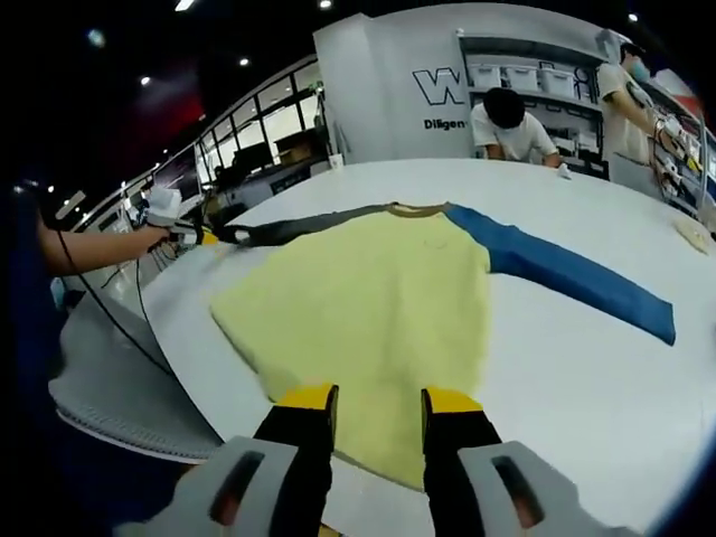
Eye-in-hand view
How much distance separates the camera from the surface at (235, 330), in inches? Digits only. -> 10.3
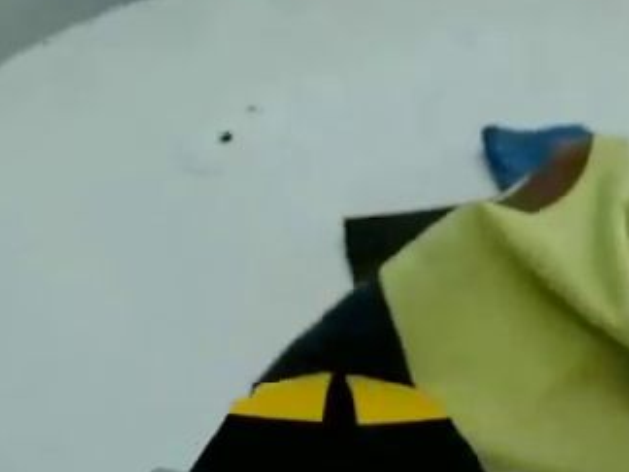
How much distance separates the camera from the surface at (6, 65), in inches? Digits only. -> 21.1
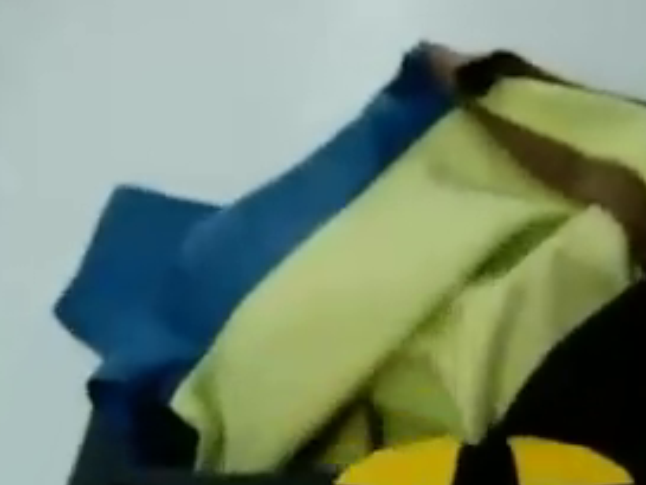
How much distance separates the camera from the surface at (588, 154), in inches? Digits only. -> 6.7
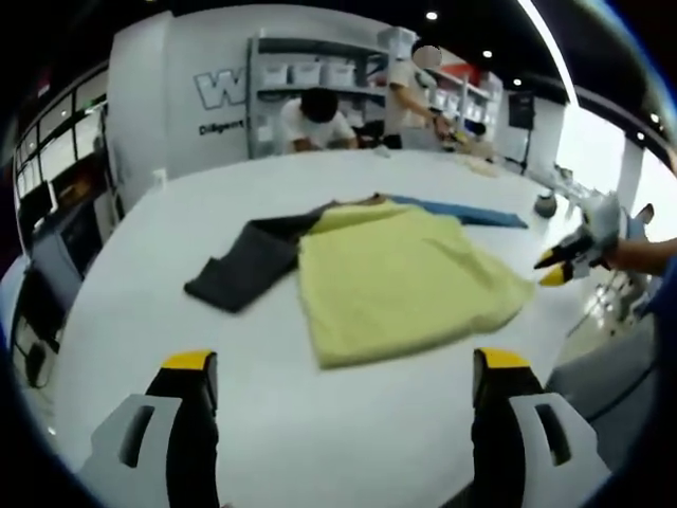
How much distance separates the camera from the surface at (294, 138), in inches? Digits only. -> 47.4
